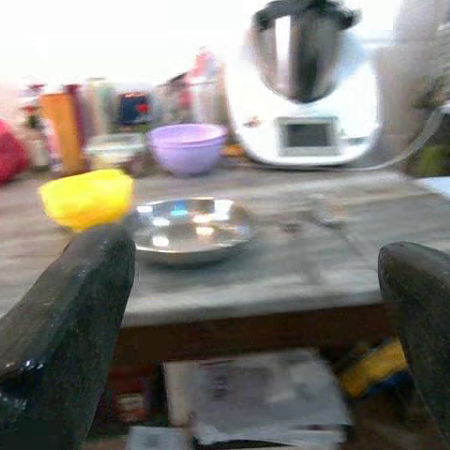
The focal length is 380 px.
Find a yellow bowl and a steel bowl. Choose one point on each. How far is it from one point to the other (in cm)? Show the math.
Yellow bowl: at (81, 202), depth: about 43.3 cm
Steel bowl: at (187, 232), depth: about 46.2 cm
Offset across the image: about 12.4 cm
Depth offset = 46.2 - 43.3 = 2.9 cm
Straight-line distance = sqrt(offset across the image^2 + depth offset^2) = sqrt(12.4^2 + 2.9^2) = 12.7 cm
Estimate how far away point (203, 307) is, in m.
0.342
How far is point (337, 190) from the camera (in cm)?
63.1
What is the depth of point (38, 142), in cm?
75.9
